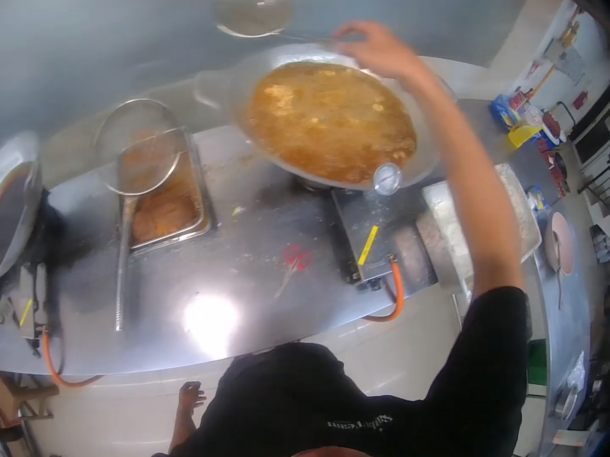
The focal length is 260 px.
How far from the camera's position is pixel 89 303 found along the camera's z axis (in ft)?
1.774

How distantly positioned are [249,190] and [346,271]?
357mm

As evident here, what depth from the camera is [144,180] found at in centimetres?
63.8

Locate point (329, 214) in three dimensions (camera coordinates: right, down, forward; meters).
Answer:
(0.071, -0.040, 0.742)

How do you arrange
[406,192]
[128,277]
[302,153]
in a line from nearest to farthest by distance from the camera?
[302,153] < [128,277] < [406,192]

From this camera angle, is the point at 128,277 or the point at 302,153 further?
the point at 128,277

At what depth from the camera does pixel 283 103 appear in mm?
556

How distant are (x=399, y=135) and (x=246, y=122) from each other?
366 mm

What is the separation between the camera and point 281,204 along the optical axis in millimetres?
734

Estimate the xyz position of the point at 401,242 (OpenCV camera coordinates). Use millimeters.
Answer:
(301, 44, 770)

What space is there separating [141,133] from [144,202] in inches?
9.55

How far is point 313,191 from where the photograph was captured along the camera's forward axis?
2.504ft

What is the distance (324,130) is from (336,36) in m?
0.255

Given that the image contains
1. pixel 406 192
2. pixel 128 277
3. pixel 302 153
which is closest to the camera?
pixel 302 153

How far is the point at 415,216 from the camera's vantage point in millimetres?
729

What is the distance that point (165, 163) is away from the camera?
0.653 m

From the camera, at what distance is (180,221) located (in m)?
0.615

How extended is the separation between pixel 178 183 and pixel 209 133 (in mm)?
203

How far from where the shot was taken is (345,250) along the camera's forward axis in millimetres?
720

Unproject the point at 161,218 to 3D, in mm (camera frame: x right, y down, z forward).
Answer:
(-373, -27, 609)

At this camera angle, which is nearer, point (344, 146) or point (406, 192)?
point (344, 146)

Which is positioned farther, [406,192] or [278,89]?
[406,192]

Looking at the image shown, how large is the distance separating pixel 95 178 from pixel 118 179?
12.4 cm
